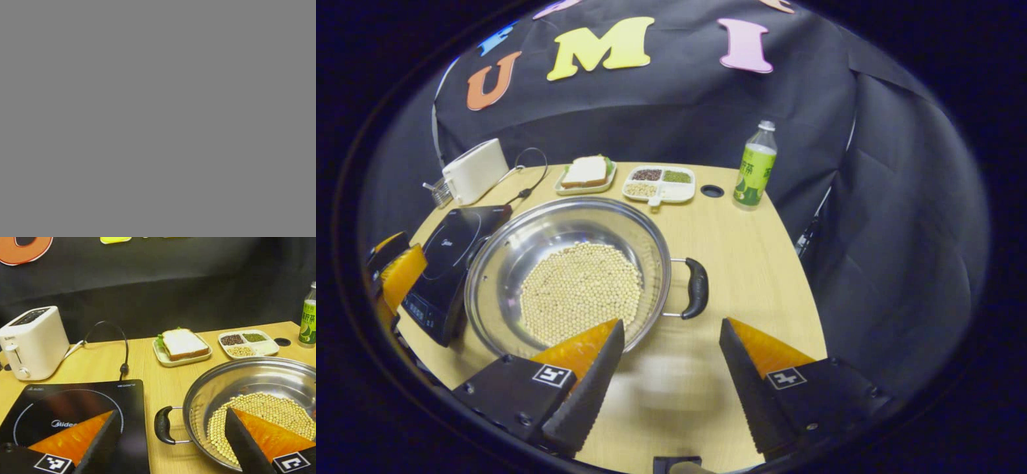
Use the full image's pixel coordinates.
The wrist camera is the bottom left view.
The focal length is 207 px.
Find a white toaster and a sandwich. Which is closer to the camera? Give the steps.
White toaster: pixel (31, 342), depth ≈ 38.1 cm
Sandwich: pixel (183, 346), depth ≈ 51.5 cm
Depths: 38.1 < 51.5
Closer to the camera: white toaster
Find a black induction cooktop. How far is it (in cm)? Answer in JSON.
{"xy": [130, 449], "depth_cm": 21.4}
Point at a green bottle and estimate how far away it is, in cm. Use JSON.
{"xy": [313, 315], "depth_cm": 42.0}
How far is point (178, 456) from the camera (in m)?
0.231
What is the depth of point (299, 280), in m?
0.726
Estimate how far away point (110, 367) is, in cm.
49.4
